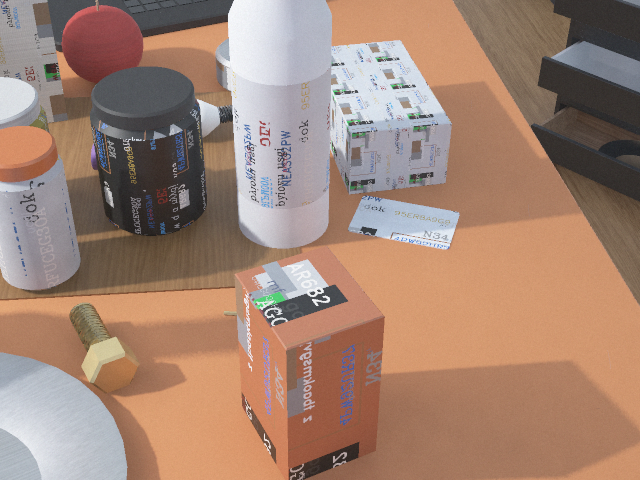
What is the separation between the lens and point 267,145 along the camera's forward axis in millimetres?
735

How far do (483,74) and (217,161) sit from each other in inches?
12.57

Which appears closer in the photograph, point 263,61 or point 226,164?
point 263,61

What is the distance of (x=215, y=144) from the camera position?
3.012 ft

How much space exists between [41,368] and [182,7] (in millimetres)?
588

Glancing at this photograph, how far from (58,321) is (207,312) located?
11.0cm

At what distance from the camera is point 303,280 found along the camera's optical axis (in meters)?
0.58

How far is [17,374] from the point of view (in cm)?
66.4

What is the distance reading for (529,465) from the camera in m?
0.62

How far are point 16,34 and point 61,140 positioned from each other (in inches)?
4.11

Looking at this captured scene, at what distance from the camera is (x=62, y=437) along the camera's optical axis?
62.5cm

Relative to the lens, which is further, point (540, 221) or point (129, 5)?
point (129, 5)

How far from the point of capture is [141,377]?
0.68 metres

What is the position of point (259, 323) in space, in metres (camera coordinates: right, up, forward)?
(-0.035, -0.049, 0.568)

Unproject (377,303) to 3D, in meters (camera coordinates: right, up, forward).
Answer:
(0.044, -0.049, 0.745)

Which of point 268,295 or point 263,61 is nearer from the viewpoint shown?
point 268,295

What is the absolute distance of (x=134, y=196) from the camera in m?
0.78

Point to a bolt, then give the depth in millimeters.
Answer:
(103, 351), 657 millimeters
